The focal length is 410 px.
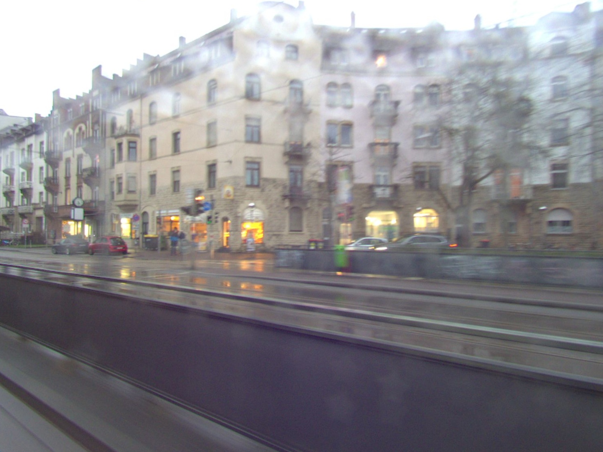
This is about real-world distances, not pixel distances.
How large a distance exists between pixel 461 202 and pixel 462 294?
2355 cm

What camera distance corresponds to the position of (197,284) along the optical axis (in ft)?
39.0

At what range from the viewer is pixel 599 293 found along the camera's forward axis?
9295 mm

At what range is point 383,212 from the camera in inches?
1415

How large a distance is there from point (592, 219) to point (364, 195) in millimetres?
17650

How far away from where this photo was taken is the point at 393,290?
33.6 feet

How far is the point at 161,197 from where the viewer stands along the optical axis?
37622 millimetres

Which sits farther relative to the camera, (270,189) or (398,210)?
(398,210)

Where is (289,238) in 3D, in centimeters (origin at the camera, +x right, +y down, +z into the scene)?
(-98, 100, 3298)

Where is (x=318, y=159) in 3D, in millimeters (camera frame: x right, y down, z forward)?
(1418, -5360, 33929)

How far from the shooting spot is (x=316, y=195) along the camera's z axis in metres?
33.8

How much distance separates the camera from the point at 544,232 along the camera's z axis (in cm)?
3339

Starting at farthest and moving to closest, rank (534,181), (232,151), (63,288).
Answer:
(534,181) → (232,151) → (63,288)

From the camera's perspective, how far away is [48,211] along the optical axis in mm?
54233

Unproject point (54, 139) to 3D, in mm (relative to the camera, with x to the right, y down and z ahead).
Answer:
(-33142, -11232, 53340)

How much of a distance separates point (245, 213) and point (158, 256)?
281 inches

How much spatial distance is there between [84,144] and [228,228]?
25.2 meters

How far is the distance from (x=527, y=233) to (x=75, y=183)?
49.1m

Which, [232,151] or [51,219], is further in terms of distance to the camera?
[51,219]

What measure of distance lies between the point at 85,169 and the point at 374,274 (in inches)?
1793

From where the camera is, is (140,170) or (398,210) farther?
(140,170)

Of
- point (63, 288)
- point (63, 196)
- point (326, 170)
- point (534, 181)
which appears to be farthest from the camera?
point (63, 196)

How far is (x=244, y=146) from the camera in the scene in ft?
105
